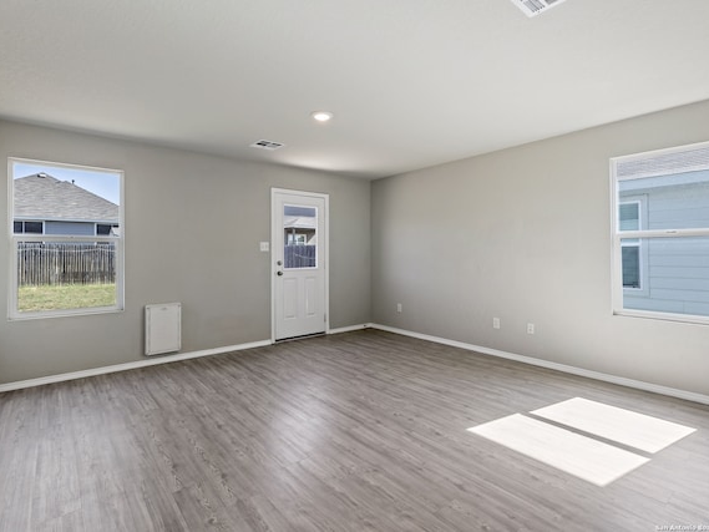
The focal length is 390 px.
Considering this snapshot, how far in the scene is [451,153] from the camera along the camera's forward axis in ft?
15.9

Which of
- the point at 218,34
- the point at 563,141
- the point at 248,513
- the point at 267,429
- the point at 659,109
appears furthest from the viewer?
the point at 563,141

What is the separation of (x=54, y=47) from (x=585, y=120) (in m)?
4.21

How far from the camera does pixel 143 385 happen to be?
12.3 feet

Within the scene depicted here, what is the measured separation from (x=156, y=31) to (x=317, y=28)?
0.92 m

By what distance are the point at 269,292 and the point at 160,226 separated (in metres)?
1.62

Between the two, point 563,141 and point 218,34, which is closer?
point 218,34

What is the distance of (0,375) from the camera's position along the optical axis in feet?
12.0

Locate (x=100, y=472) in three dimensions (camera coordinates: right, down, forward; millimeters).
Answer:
(-1456, 1187, 2246)

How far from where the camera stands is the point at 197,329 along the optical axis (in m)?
4.78

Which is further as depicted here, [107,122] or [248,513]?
[107,122]

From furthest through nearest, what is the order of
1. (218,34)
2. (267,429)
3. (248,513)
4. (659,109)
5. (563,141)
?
(563,141) > (659,109) > (267,429) > (218,34) > (248,513)

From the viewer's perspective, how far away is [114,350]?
166 inches

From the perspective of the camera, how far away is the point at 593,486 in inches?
79.8

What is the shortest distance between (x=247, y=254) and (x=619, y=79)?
4.33 m

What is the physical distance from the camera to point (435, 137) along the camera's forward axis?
417 centimetres

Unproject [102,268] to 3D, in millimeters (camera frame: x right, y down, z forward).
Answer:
(-2707, 27, 4218)

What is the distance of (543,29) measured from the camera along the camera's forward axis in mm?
2173

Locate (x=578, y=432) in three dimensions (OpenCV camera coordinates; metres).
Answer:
(1.56, 1.16, 2.64)

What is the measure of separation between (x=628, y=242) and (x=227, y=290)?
4537mm

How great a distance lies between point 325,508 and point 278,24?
2.56 metres

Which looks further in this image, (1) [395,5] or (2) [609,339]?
(2) [609,339]

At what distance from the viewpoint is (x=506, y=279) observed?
15.2ft
